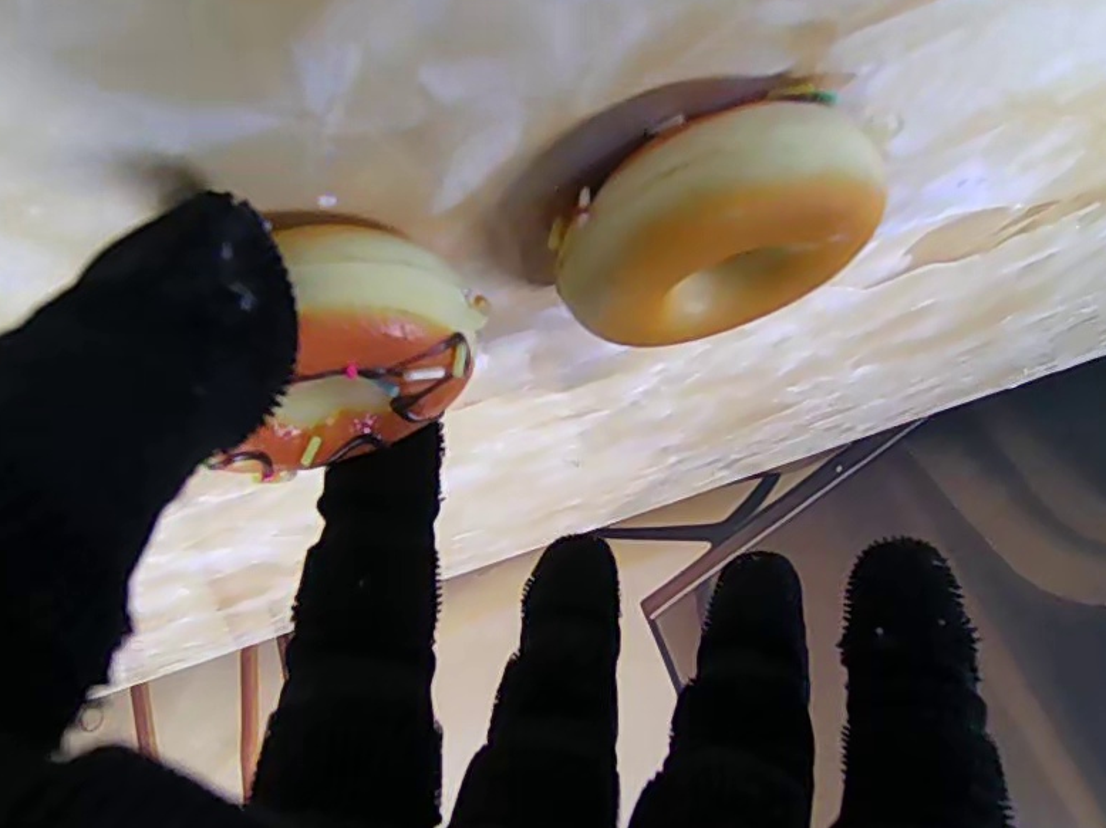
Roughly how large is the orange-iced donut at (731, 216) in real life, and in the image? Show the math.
Real size ≈ 4.9 cm
Edge pixels: (558, 290), (878, 153)
Size in pixels = √((878 − 558)² + (290 − 153)²) = 348 px
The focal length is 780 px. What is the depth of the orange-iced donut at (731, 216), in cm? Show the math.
Distance = focal length × real size / size in pixels = 780 × 4.9 / 348 = 11.0 cm
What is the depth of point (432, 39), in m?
0.083
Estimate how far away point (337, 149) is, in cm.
9.4
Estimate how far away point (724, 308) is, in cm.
13.3
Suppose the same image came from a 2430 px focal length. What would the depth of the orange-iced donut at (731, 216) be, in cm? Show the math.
Distance = focal length × real size / size in pixels = 2430 × 4.9 / 348 = 34.2 cm
